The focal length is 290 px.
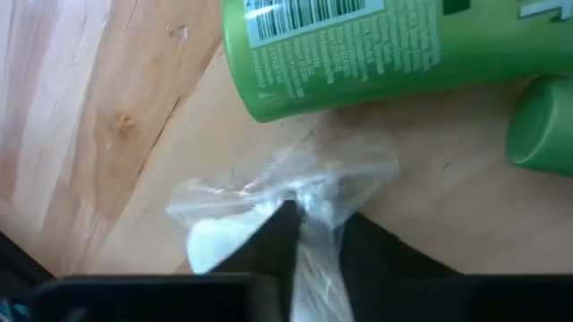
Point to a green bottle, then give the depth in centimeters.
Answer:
(376, 45), 5.9 centimeters

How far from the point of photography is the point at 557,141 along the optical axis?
6.0 centimetres

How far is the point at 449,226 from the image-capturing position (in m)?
0.10

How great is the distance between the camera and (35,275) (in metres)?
0.23

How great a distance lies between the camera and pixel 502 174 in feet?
0.28

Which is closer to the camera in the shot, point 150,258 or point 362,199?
point 362,199

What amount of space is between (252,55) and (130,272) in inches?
7.26

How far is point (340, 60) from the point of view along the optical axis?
0.06m

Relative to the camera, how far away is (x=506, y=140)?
0.260 ft

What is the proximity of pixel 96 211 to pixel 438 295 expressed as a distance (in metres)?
0.19

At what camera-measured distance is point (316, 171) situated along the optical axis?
102mm

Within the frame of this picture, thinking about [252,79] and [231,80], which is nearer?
[252,79]

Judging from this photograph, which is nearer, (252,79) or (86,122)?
(252,79)

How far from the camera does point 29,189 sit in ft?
0.63

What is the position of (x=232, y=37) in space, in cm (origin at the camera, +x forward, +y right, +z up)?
(7.0, -1.4, 3.1)

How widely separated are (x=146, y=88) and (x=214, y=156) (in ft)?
0.13

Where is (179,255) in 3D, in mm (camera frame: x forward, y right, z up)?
(163, -62, -52)

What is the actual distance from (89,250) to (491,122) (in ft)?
0.79
